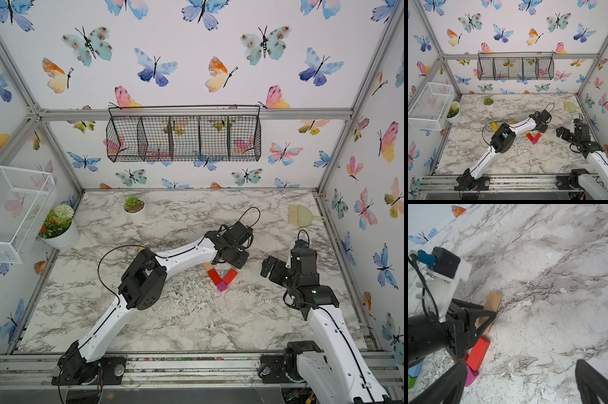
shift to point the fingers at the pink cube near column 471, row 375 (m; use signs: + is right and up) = -0.099, -0.144
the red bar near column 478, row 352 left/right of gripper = left
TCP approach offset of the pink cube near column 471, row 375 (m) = 0.084
